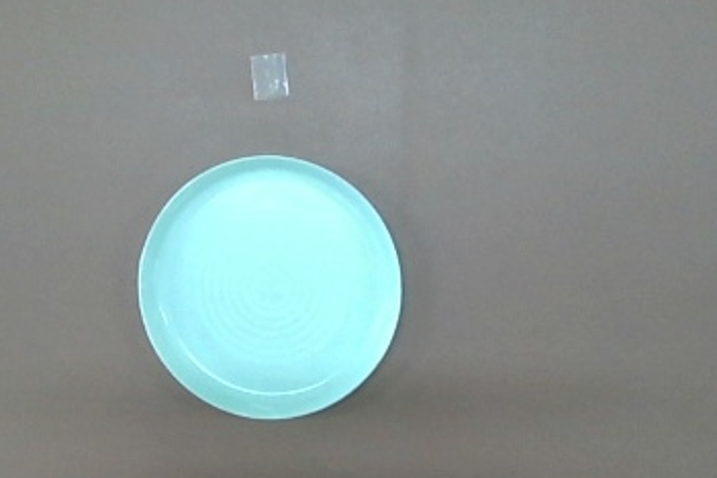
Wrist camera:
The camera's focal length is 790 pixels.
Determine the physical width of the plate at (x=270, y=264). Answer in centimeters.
18.5
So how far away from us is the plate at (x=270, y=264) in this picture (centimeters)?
56.3
